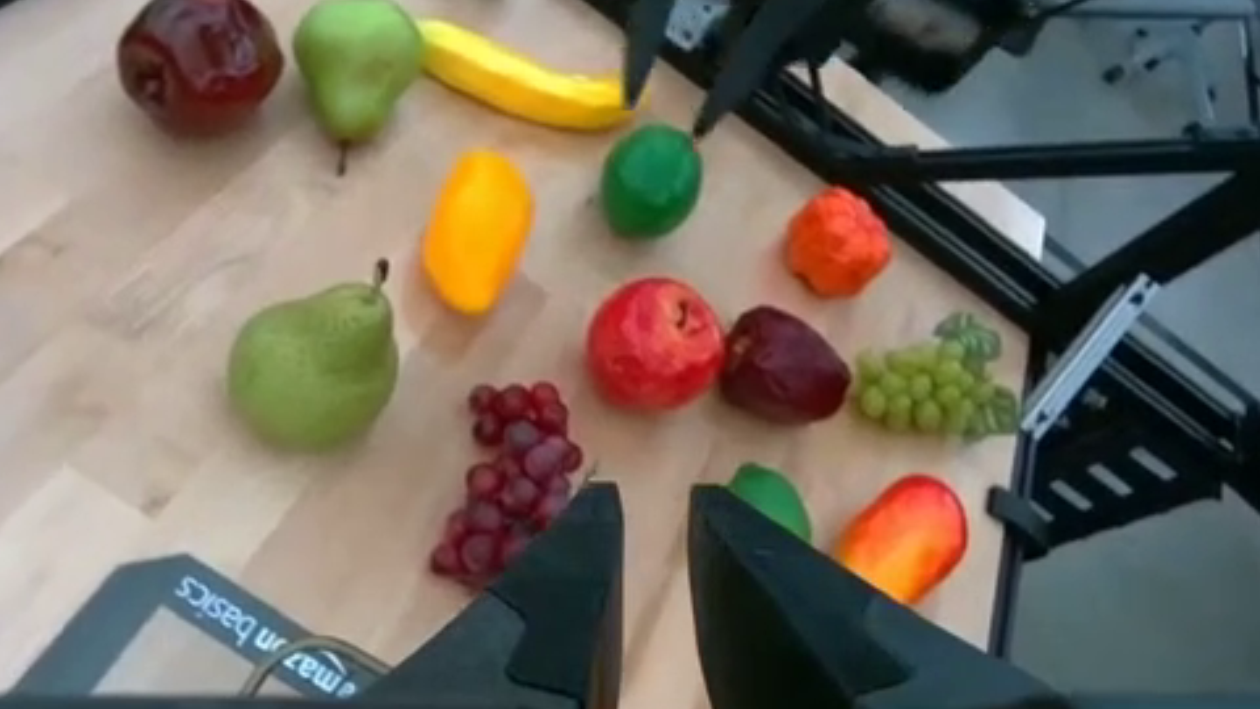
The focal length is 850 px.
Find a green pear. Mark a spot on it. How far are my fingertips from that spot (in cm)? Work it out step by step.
Where the fingertips would meet: pixel (653, 530), depth ~ 11.0 cm
Green pear: pixel (313, 358), depth ~ 38.2 cm
Ahead = object depth - fingertip depth = 38.2 - 11.0 = 27.2 cm
Right of the fingertips ~ -12.7 cm
Down from the fingertips ~ -2.9 cm
Distance = sqrt(ahead**2 + right**2 + down**2) = sqrt(27.2**2 + (-12.7)**2 + (-2.9)**2) = 30.2 cm
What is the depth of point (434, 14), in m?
0.618
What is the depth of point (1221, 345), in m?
2.675
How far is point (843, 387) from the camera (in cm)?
54.8
